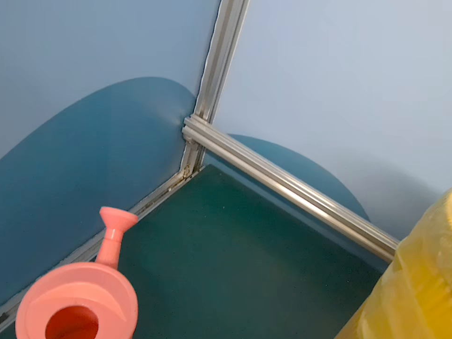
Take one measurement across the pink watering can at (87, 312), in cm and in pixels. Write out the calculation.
True span ~ 9.2 cm
Edge pixels: (23, 298), (136, 323)
Span in the image = sqrt((136 - 23)**2 + (323 - 298)**2) = 116 px
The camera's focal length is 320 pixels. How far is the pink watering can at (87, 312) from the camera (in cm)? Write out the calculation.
Distance = focal length * true span / span in the image = 320 * 9.2 / 116 = 25.4 cm
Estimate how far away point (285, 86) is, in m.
0.524
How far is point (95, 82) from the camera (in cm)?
35.2
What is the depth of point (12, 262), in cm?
37.3
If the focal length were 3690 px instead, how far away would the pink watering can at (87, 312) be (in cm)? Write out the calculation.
Distance = focal length * true span / span in the image = 3690 * 9.2 / 116 = 292.7 cm
